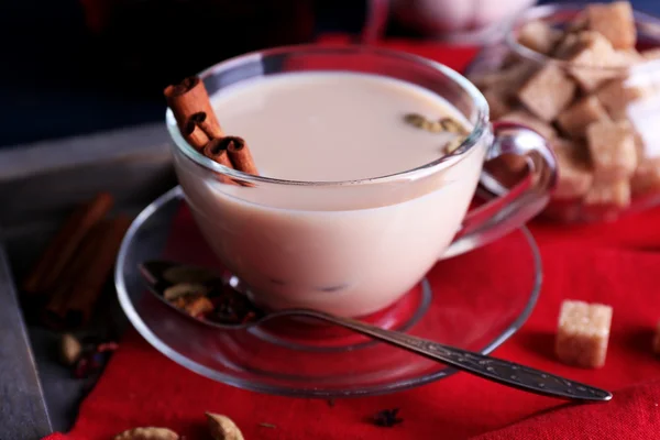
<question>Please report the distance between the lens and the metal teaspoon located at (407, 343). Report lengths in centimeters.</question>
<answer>about 38.0 cm</answer>
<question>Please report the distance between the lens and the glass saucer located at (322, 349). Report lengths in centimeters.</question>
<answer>about 39.5 cm</answer>
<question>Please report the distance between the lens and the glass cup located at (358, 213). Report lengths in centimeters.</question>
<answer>about 36.3 cm</answer>
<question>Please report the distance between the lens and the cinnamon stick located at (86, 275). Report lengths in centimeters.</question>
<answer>about 43.6 cm</answer>
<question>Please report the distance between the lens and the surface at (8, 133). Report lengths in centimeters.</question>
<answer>about 56.7 cm</answer>
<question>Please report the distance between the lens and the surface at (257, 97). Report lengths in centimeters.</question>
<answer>about 42.4 cm</answer>
